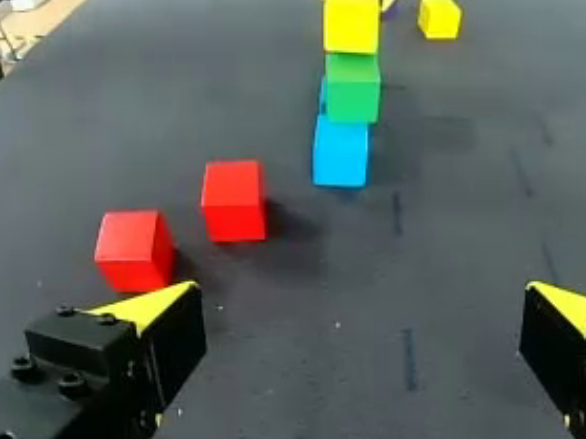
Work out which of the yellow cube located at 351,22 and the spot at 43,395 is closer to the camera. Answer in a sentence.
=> The yellow cube located at 351,22 and the spot at 43,395 differ in depth, and the closer of them is the spot at 43,395.
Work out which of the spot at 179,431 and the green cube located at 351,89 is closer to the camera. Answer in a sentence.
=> The spot at 179,431 and the green cube located at 351,89 differ in depth, and the closer of them is the spot at 179,431.
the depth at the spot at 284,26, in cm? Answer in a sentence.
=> The spot at 284,26 sits 39.5 cm from the camera.
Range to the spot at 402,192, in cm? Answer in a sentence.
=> The camera is separated from the spot at 402,192 by 25.4 cm.
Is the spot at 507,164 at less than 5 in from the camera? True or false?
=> false
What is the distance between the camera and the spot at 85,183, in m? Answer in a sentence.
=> The depth of the spot at 85,183 is 0.274 m.
